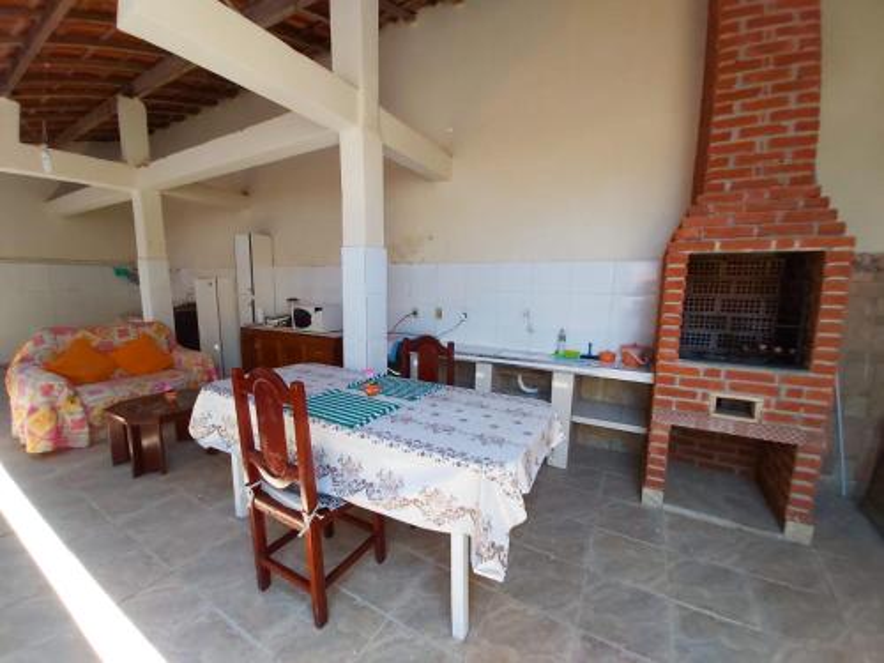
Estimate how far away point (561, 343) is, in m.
3.03
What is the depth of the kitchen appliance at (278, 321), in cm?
436.9
